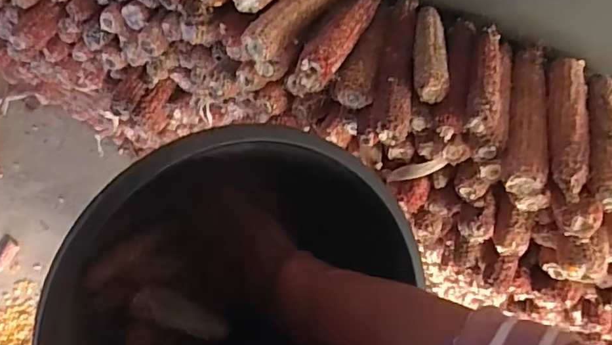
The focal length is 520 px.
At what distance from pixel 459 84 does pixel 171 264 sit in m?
0.301

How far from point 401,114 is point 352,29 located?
0.295 feet

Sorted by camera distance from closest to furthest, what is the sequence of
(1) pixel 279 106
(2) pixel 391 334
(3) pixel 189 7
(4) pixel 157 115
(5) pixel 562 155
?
(2) pixel 391 334 → (5) pixel 562 155 → (3) pixel 189 7 → (1) pixel 279 106 → (4) pixel 157 115

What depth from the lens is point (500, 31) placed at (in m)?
0.473

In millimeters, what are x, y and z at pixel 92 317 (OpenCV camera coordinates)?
(-190, 128, 470)

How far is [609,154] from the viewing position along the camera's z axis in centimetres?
37.3

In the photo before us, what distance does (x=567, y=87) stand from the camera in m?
0.432

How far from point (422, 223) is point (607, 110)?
0.635 ft

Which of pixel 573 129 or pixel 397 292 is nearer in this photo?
pixel 397 292

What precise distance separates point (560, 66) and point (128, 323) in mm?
453

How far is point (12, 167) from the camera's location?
1.206m

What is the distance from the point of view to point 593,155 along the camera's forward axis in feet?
1.255

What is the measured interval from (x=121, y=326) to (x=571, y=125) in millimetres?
418

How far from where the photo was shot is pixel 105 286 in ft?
1.561

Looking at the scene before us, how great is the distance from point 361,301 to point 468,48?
25.2 cm

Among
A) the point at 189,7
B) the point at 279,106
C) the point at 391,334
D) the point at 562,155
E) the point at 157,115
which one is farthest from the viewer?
the point at 157,115

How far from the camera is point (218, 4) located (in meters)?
0.416

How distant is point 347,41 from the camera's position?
1.358ft

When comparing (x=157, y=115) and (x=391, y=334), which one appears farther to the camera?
(x=157, y=115)

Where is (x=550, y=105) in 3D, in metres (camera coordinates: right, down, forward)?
(0.206, -0.057, 0.432)

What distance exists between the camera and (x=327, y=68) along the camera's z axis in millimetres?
391

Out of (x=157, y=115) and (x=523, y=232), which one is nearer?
(x=523, y=232)

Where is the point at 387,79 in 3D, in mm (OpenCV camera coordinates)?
(65, -75, 406)
